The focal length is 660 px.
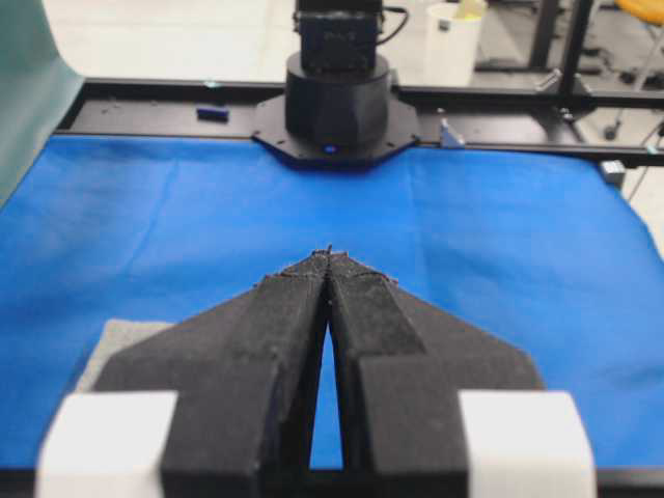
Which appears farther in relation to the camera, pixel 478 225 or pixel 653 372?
pixel 478 225

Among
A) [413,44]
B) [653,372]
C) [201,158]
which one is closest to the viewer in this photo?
[653,372]

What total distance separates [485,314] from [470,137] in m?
0.70

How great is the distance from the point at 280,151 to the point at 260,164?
0.091 ft

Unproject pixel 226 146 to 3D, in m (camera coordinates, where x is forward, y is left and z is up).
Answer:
(0.782, 0.111, 0.116)

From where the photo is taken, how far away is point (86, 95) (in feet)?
3.00

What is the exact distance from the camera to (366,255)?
61.9cm

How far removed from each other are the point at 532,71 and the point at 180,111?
2.60 metres

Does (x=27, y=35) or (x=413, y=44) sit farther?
(x=413, y=44)

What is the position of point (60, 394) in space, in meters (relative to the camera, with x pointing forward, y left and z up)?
(0.099, 0.039, -0.022)

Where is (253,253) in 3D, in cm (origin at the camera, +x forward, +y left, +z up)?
(61.9, 6.2, -0.8)

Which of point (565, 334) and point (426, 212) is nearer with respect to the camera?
point (565, 334)

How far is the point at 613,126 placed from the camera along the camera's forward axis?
2.882 ft

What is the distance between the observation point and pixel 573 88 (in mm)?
906

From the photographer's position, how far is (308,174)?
0.74 m

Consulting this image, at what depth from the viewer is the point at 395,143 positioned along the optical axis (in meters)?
0.77

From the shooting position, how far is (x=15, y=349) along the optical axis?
0.321 feet

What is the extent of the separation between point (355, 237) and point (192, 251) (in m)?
0.16

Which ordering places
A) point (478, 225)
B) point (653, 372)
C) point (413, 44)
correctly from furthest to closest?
point (413, 44)
point (478, 225)
point (653, 372)

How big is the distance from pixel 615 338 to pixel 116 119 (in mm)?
831

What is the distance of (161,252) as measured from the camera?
61.8 cm

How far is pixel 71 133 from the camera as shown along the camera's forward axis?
80.7 cm

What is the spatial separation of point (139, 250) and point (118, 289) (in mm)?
507
